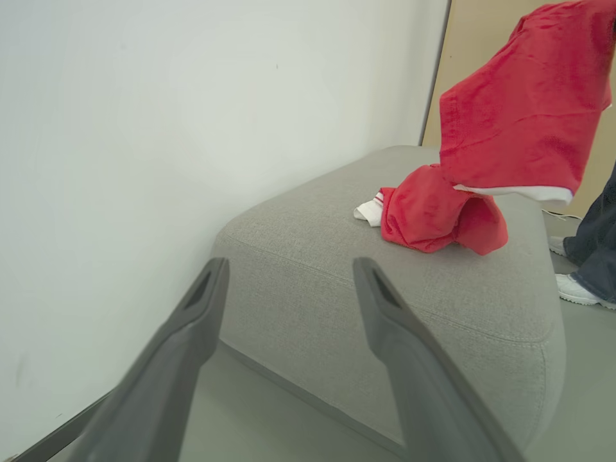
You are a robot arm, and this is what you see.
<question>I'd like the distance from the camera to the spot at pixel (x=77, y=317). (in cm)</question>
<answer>48.0</answer>
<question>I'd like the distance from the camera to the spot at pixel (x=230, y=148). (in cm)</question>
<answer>64.3</answer>
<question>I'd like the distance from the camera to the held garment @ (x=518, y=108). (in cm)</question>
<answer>28.6</answer>
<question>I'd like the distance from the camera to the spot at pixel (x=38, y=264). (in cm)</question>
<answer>41.0</answer>
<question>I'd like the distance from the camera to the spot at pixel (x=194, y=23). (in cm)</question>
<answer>48.6</answer>
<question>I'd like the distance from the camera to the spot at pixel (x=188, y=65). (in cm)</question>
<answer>50.5</answer>
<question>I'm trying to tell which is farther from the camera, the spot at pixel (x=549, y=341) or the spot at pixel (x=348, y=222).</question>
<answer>spot at pixel (x=348, y=222)</answer>
